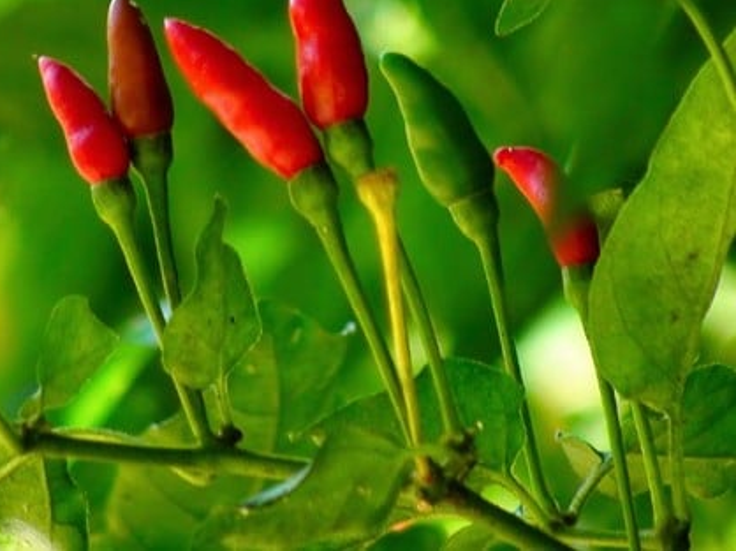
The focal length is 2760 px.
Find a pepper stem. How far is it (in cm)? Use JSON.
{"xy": [509, 356], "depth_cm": 36.3}
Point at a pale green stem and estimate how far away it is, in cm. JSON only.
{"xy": [388, 247], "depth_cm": 34.7}
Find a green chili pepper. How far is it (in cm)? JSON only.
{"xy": [444, 146], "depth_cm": 35.2}
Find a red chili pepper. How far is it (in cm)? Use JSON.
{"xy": [324, 39], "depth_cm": 35.6}
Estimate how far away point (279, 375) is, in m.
0.421
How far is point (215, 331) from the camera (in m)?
0.342
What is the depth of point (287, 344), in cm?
42.5
